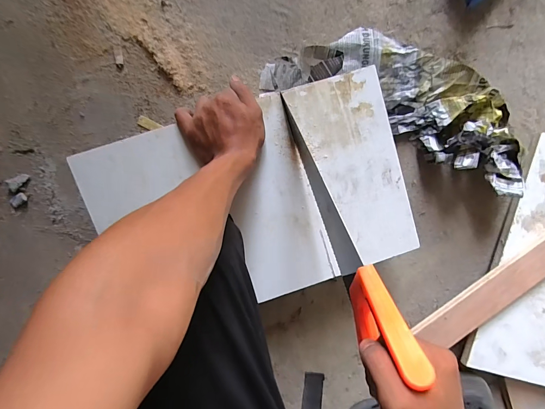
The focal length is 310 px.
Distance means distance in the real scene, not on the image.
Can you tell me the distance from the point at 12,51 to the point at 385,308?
0.61 m

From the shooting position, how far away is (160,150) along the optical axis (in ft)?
1.37

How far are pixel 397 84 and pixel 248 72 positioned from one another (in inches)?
9.65

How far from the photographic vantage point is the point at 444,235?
1.849 ft

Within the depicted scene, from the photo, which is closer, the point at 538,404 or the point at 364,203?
the point at 364,203

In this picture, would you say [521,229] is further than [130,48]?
Yes

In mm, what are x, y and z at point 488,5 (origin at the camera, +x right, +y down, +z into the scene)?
(352, -324, 512)

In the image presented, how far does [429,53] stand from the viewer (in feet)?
1.67

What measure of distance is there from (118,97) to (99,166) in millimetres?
139

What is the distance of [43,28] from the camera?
0.47 m

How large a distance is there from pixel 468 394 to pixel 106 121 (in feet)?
2.50

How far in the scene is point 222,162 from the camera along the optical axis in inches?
13.05

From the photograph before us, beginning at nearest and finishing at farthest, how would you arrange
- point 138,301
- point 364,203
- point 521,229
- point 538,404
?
point 138,301, point 364,203, point 521,229, point 538,404

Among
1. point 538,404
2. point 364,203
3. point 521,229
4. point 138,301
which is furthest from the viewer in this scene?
point 538,404

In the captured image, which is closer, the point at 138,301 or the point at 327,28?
the point at 138,301

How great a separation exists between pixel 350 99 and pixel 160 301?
362 millimetres

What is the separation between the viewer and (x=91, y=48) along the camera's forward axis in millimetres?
478

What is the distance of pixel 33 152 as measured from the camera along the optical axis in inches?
19.47

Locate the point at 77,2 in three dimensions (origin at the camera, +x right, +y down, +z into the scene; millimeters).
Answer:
(-290, -300, 467)

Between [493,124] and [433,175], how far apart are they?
119mm

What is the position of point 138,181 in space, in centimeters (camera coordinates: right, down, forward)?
(-18.1, -3.1, 42.5)

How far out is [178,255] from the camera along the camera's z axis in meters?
0.21

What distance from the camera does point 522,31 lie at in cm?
52.7
